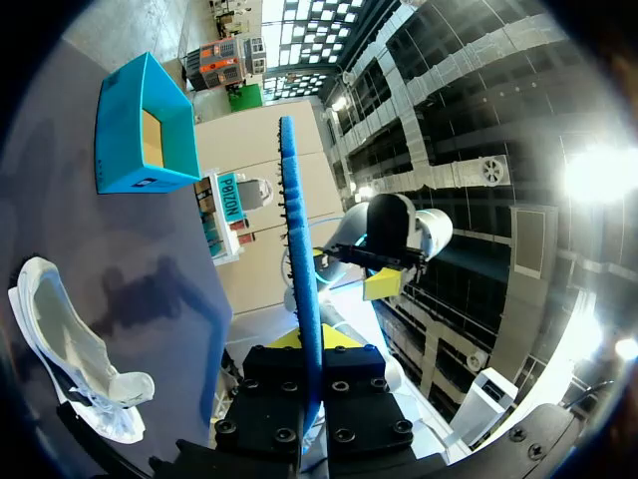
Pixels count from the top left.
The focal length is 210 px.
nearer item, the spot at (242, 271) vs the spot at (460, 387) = spot at (242, 271)
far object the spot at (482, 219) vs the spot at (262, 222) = spot at (482, 219)
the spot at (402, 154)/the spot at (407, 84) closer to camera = spot at (407, 84)
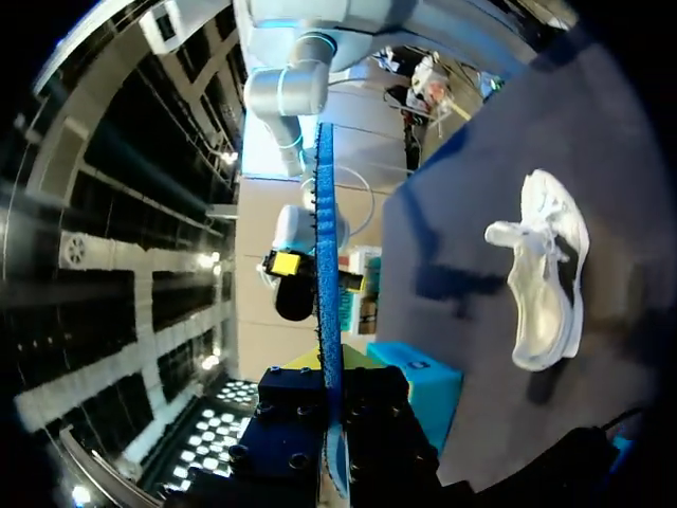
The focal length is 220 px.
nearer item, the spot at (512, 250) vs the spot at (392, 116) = spot at (512, 250)
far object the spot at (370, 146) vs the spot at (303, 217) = spot at (370, 146)
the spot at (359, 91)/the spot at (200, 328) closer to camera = spot at (359, 91)
